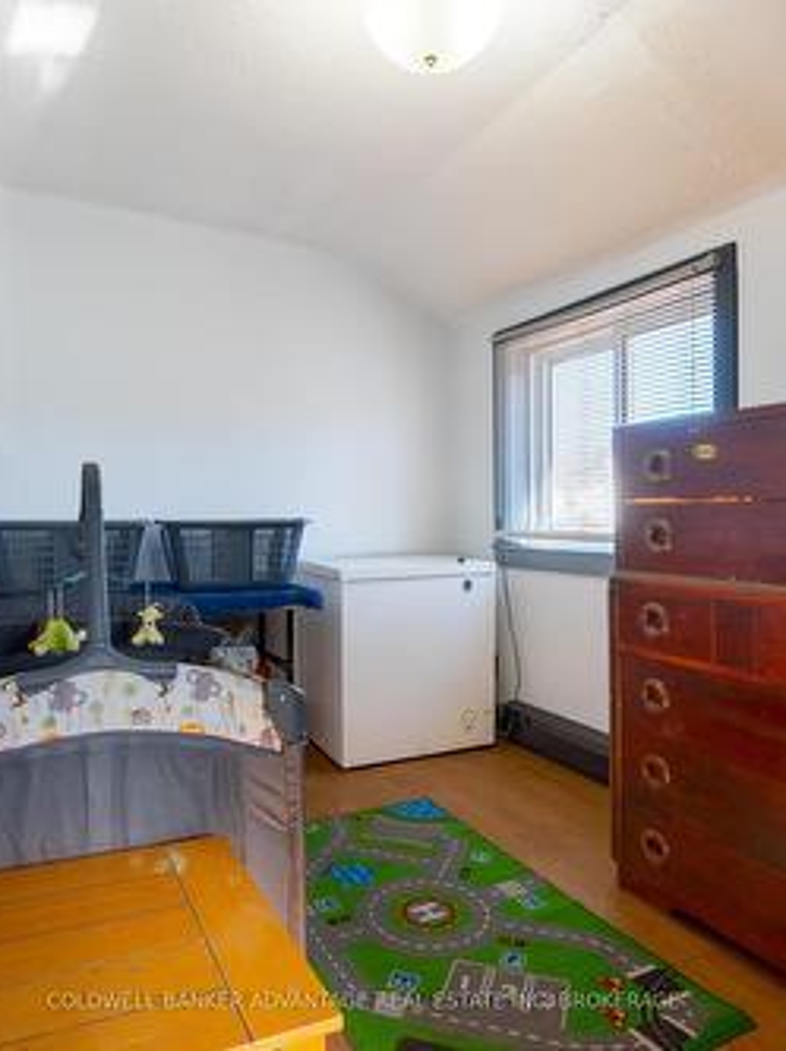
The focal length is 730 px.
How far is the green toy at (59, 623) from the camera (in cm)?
138.6
